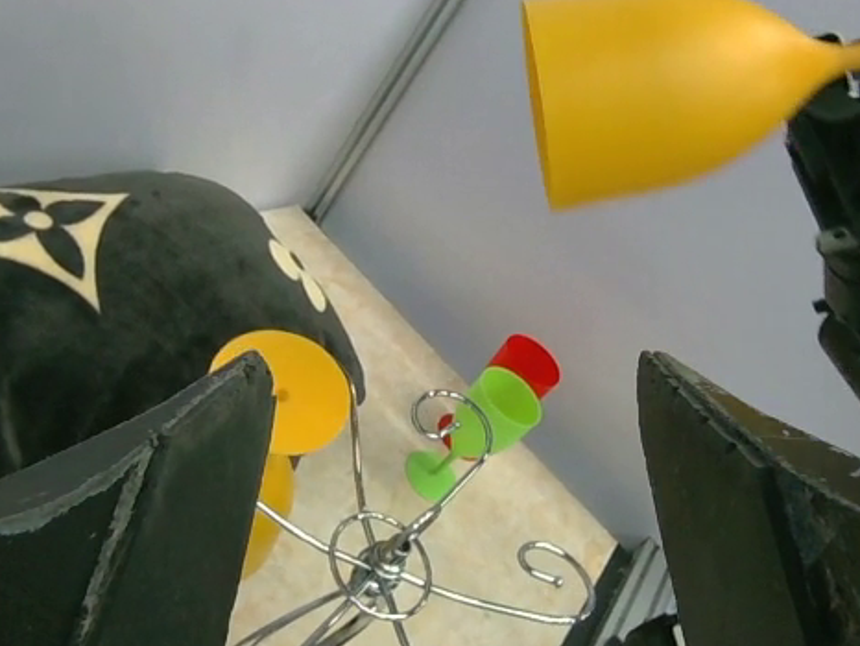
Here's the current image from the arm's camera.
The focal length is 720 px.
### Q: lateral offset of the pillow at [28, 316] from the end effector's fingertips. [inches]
left 11.2

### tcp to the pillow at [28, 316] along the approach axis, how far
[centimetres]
20.4

